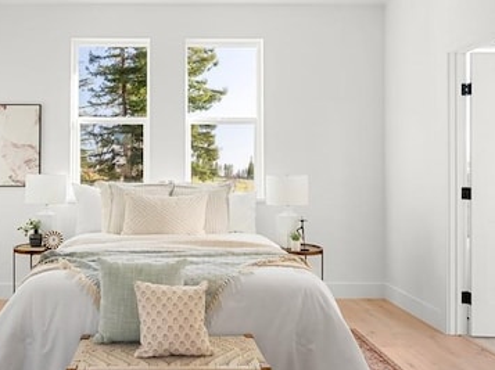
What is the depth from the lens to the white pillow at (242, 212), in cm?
488.3
